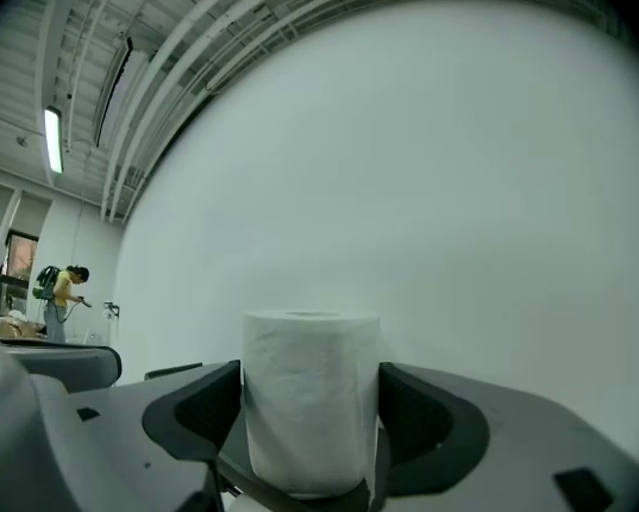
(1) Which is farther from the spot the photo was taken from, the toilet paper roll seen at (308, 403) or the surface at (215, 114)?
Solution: That would be the surface at (215, 114).
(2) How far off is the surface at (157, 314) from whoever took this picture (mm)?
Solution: Its depth is about 366 millimetres.
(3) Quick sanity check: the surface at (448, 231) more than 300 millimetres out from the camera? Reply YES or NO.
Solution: NO
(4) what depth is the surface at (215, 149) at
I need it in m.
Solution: 0.456 metres or so.
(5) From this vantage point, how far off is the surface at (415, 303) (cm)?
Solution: Roughly 12.6 centimetres from the viewpoint.
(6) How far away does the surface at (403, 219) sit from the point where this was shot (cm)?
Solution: Estimated at 15.0 centimetres.
